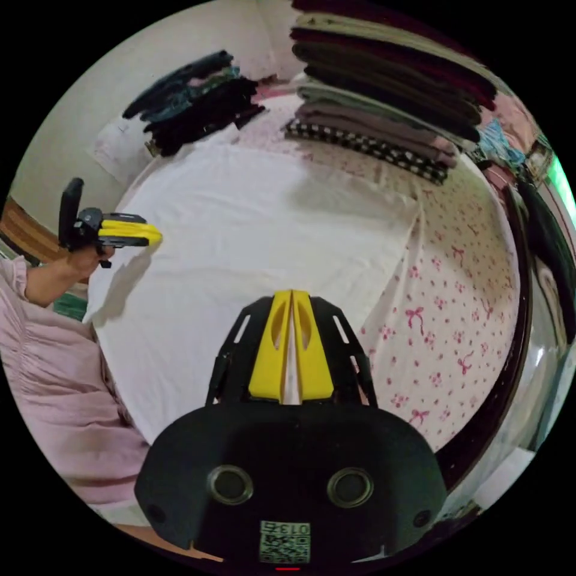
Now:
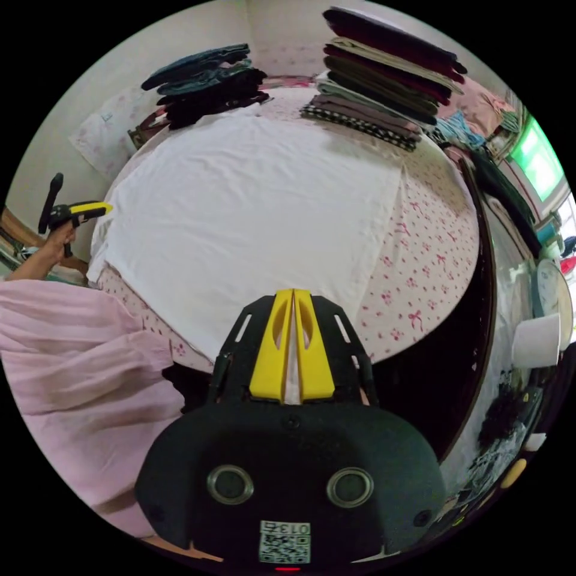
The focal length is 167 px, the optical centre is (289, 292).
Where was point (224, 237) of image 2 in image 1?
[151, 345]
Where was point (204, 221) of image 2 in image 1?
[141, 316]
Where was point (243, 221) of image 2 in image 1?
[164, 331]
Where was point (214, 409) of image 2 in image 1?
on the gripper
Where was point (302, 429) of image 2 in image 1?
on the gripper
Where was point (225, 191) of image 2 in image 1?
[160, 279]
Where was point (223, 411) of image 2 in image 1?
on the gripper
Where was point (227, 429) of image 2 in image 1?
on the gripper
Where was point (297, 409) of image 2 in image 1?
on the gripper
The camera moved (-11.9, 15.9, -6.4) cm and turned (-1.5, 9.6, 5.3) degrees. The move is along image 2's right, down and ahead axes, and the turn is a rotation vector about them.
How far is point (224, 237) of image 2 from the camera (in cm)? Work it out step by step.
Match in image 1: (151, 345)
Lens distortion: too large to triangulate
Depth: about 20.8 cm
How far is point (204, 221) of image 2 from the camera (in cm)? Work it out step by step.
Match in image 1: (141, 316)
Lens distortion: too large to triangulate
Depth: about 21.8 cm
